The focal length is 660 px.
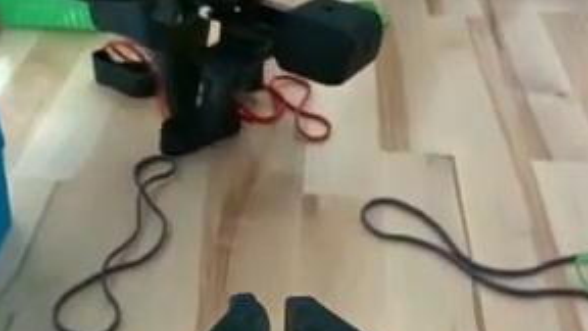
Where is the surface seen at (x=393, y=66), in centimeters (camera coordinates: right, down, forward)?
(6.8, -7.0, 48.7)

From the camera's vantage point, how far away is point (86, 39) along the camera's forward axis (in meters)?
0.513

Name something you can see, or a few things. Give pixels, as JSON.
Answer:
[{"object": "red-brown rubber band", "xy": [284, 105]}]

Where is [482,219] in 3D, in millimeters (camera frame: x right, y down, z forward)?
(99, 29, 365)

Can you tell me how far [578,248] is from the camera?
13.80 inches

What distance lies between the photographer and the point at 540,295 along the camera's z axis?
12.77 inches

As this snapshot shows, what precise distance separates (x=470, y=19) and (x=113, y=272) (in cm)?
35.9

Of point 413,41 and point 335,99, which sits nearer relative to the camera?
point 335,99

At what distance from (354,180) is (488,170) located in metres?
0.079

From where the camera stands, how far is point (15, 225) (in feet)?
1.138

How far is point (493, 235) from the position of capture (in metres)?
0.355

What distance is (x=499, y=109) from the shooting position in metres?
0.447

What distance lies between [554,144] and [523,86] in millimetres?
64

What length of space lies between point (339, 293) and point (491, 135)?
163 millimetres

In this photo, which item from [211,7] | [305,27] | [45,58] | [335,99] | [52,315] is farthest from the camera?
[45,58]

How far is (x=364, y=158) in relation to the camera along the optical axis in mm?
404

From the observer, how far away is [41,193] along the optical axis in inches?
14.53

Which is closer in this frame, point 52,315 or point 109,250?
point 52,315
